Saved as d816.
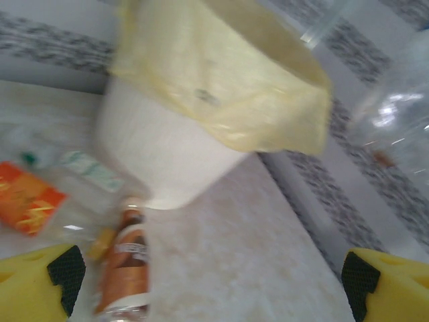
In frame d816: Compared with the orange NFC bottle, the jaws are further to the right in the image.
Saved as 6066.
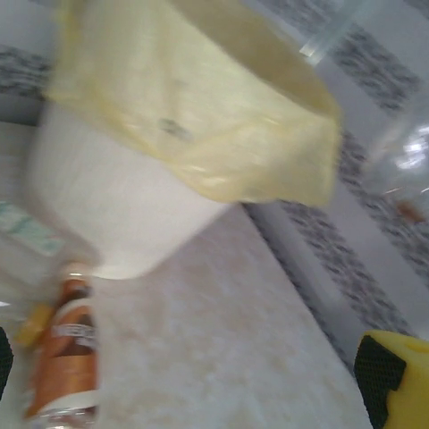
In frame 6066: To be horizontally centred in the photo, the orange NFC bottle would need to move right.
